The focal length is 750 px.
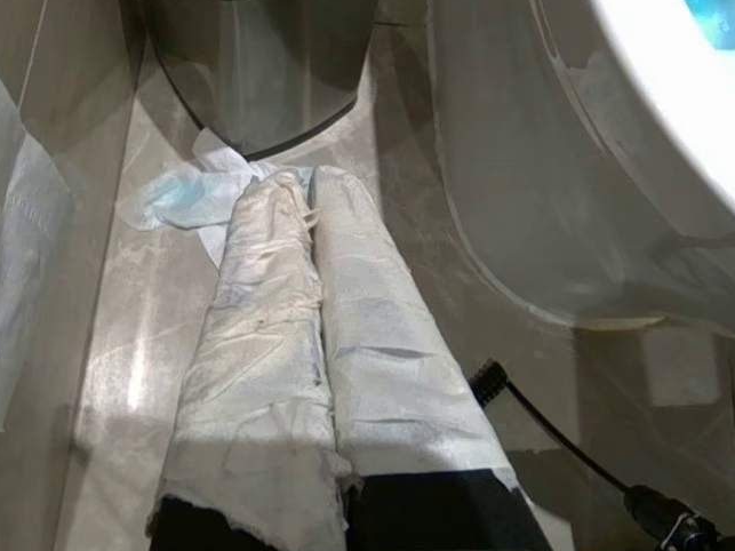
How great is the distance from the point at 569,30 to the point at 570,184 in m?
0.15

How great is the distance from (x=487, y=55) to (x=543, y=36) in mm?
247

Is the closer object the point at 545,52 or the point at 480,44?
the point at 545,52

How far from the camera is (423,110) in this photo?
0.84 metres

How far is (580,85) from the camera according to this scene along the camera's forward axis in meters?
0.40

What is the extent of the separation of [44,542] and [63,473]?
0.06 m

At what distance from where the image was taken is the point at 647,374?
2.549 feet

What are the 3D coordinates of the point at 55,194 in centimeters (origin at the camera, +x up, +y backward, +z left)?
(3.2, -27.8, 12.4)

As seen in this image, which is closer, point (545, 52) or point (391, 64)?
point (545, 52)

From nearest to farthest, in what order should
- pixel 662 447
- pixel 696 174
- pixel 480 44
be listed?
pixel 696 174, pixel 480 44, pixel 662 447

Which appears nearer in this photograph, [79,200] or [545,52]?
[545,52]

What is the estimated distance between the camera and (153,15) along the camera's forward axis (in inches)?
26.57

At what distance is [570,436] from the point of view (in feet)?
2.45

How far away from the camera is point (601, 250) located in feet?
1.91

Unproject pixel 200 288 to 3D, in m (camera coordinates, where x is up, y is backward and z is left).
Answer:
(-0.014, -0.729, 0.168)

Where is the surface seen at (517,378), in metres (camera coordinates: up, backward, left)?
(-0.100, -0.757, -0.140)

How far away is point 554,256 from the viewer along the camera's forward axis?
2.266 feet

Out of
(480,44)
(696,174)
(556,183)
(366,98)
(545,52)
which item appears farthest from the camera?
(366,98)

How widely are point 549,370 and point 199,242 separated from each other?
1.209ft

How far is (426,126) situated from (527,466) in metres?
0.37

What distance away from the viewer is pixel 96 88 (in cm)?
65.0

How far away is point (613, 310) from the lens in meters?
0.73

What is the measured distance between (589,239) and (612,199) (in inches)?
5.48
